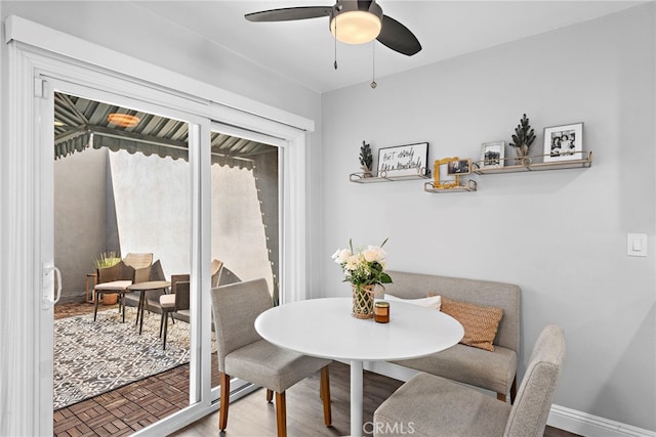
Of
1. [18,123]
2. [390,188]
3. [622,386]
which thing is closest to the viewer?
[18,123]

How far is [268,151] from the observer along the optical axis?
10.3 feet

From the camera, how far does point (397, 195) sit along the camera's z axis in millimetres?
3010

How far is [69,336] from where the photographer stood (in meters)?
1.91

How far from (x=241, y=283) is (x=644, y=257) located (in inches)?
98.0

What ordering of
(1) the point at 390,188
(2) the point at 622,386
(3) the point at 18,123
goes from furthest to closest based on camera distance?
(1) the point at 390,188, (2) the point at 622,386, (3) the point at 18,123

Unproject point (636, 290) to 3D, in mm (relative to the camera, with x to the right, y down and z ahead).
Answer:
(1801, 420, 2066)

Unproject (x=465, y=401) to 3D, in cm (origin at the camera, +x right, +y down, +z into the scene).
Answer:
(62, 83, 160)

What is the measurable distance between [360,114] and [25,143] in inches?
94.8

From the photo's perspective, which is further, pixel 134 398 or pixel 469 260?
pixel 469 260

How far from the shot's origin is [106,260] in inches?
80.8

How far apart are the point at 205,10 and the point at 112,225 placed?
1393 mm

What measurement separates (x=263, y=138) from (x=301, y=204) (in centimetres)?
68

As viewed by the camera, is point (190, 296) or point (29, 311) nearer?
point (29, 311)

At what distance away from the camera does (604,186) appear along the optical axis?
2152 mm

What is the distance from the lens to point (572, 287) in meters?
2.26

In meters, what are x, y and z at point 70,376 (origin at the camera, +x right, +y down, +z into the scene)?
(-1.40, 0.86, 1.92)

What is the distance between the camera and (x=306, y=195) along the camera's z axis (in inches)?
130

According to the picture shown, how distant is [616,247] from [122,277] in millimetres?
2983

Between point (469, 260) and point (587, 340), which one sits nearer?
point (587, 340)

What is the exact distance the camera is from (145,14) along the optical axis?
2.08m

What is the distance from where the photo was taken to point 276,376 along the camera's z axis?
78.5 inches

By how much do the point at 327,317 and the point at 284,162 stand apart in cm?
175
